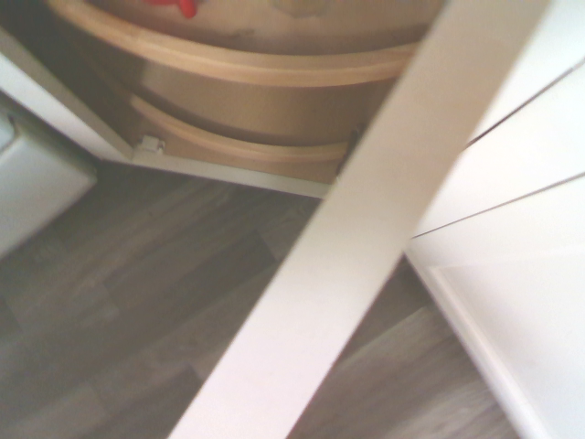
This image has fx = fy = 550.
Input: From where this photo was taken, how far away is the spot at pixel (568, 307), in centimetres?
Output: 48.1 cm
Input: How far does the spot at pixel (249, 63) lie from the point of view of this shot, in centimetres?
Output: 46.9 cm
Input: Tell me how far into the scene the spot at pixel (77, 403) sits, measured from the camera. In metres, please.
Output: 0.880 m
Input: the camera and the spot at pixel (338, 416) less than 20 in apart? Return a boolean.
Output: False
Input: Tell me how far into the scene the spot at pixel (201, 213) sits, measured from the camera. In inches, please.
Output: 36.0 in
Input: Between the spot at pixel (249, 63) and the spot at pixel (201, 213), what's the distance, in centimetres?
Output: 47.6 cm
